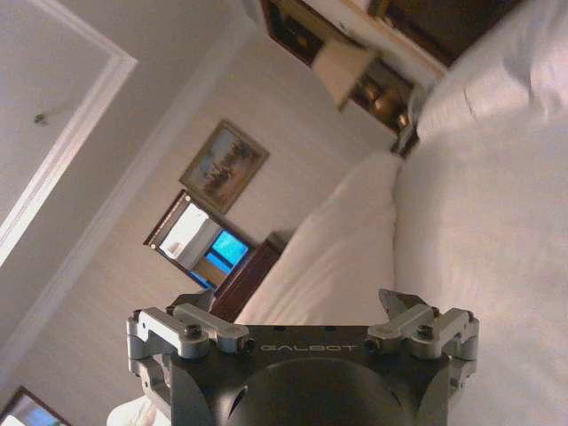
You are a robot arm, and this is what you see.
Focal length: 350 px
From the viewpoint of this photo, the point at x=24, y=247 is 9.9 feet away.
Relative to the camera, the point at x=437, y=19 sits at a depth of 4.9 feet.
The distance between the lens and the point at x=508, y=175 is 2.2 feet.
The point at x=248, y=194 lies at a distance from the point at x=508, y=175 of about 10.1 feet.
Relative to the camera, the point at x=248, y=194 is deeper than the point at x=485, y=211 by 9.8 feet.
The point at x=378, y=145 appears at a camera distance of 11.5 feet.
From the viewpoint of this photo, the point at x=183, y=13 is 9.1 feet away.
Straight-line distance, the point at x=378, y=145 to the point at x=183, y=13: 7.0 feet.
